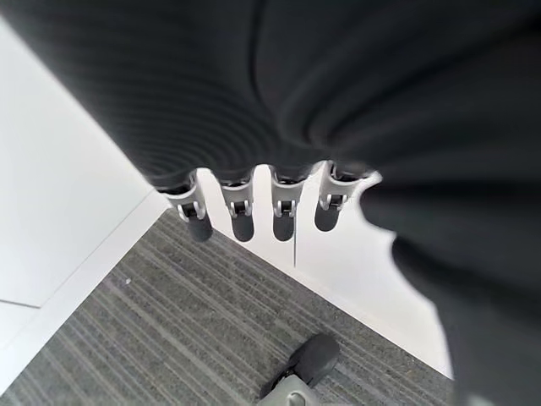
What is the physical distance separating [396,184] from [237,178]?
3.32 inches

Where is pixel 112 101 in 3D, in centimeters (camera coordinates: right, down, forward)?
(-3.8, -2.7, 6.1)

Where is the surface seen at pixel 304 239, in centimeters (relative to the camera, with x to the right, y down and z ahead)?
(4.4, 3.4, 44.9)

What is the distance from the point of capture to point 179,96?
61 mm

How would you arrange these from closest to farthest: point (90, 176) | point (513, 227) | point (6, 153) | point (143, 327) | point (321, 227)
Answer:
point (513, 227) < point (321, 227) < point (6, 153) < point (90, 176) < point (143, 327)

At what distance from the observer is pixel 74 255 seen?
568mm

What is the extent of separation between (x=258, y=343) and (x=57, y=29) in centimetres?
57.3

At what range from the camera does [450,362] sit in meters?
0.086

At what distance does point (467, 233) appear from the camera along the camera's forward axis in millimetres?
50

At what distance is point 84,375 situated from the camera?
54.8 centimetres

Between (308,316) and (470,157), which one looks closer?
(470,157)

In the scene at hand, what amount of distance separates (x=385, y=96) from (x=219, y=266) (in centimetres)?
60.6

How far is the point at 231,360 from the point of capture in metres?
0.534

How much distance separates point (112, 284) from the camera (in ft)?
2.060

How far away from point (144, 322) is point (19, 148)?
0.394m

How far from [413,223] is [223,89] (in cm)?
5.2

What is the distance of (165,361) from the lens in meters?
0.545

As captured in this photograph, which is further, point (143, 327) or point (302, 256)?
point (143, 327)

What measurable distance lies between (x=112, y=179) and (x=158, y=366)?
390 mm

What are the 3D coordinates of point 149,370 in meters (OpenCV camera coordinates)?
(-0.262, 0.306, 0.541)

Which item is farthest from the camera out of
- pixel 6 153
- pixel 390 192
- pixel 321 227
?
pixel 6 153

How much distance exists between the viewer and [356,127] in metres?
0.059

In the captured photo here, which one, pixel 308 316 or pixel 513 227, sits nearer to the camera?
pixel 513 227
